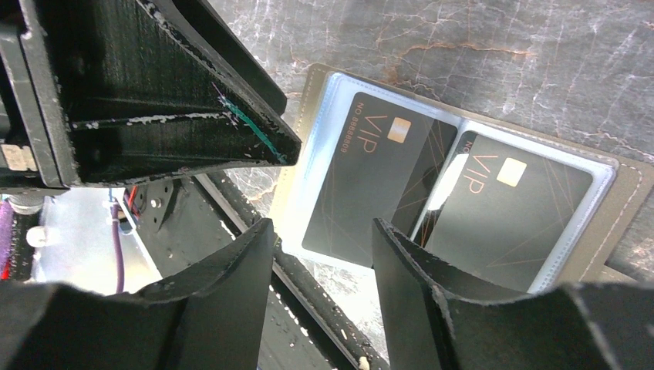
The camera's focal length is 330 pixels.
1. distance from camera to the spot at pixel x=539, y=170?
Roughly 14.1 cm.
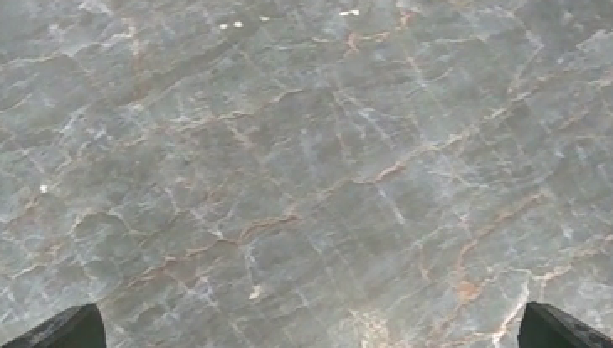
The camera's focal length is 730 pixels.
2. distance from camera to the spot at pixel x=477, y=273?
Roughly 36.1 cm.
